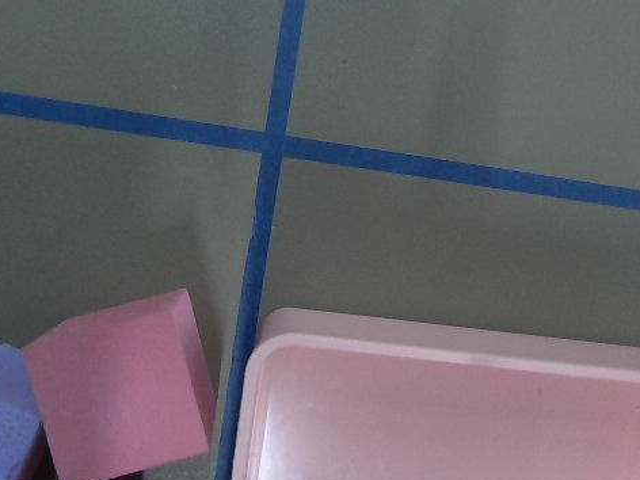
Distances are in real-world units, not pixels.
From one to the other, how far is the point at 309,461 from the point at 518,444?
0.109 meters

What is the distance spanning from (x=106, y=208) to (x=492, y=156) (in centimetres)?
19.2

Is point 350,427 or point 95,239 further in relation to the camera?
point 350,427

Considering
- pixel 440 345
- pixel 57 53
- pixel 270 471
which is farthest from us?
pixel 270 471

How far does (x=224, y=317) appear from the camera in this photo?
30.7cm

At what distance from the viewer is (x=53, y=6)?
11.26 inches

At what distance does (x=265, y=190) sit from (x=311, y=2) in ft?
0.304

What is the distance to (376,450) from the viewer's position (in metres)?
0.319

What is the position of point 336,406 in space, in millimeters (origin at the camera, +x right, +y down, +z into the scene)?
(8, 84, 315)

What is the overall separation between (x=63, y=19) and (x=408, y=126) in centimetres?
17.1

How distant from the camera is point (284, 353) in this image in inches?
12.20

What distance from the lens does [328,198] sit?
30.9 cm

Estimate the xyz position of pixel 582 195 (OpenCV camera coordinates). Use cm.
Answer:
(13.4, -2.2, 32.5)

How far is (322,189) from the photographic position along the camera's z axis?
1.012 feet

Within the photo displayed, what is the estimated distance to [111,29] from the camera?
0.952ft

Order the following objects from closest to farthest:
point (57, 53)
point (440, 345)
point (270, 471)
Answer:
point (440, 345)
point (57, 53)
point (270, 471)

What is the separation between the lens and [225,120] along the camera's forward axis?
300 millimetres

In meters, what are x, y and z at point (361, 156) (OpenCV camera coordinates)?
(0.020, -0.041, 0.310)

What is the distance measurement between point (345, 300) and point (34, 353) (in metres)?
0.146

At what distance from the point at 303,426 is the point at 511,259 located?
0.445ft

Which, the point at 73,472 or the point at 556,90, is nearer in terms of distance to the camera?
the point at 73,472

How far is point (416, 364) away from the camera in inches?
12.52

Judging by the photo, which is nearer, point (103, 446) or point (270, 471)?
point (103, 446)
